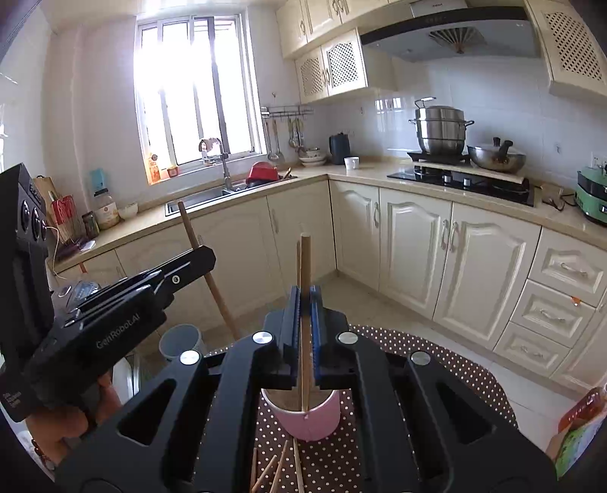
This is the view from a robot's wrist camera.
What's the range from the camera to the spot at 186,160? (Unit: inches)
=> 59.8
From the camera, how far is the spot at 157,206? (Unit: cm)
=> 134.2
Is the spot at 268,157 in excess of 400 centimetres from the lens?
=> nope
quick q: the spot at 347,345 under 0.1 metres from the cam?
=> yep
